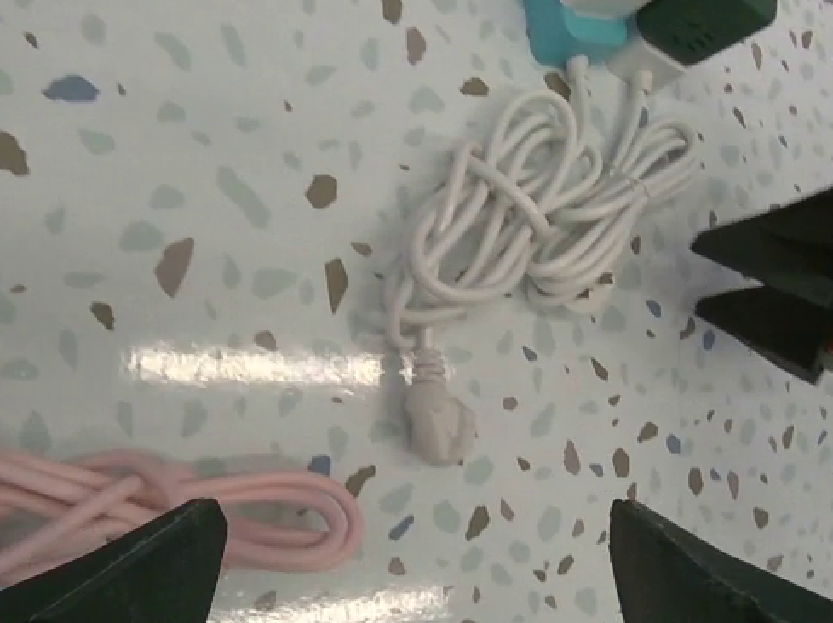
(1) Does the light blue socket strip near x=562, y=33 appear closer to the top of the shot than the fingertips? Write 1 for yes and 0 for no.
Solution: 1
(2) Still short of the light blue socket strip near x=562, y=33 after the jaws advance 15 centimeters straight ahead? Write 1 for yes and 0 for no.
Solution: 1
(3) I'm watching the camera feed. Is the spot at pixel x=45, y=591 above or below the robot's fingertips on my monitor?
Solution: below
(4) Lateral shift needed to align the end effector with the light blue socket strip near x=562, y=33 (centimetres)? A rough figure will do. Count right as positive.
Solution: 7
